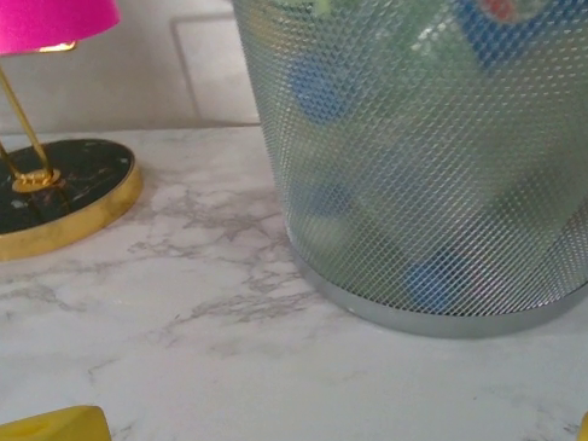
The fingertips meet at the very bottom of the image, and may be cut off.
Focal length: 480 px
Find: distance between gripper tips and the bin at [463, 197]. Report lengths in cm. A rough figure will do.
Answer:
13
